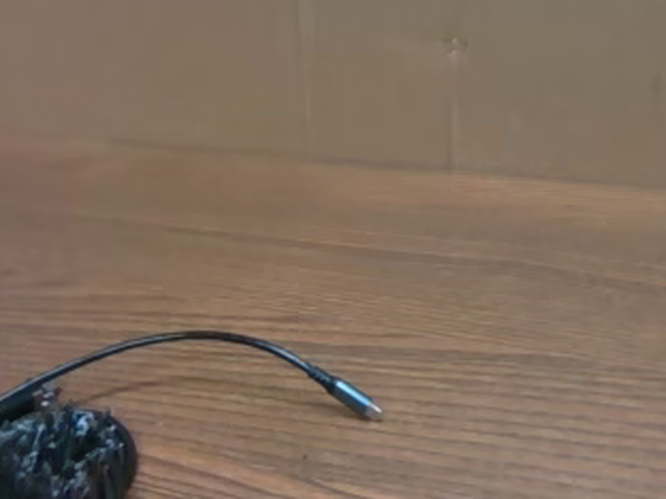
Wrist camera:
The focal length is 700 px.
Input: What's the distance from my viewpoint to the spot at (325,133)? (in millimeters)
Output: Roughly 686 millimeters
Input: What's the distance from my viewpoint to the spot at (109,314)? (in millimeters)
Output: Roughly 485 millimeters
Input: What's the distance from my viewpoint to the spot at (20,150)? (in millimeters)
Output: Roughly 786 millimeters
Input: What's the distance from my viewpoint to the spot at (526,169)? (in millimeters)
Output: Roughly 620 millimeters
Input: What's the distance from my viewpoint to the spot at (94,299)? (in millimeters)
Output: Roughly 503 millimeters
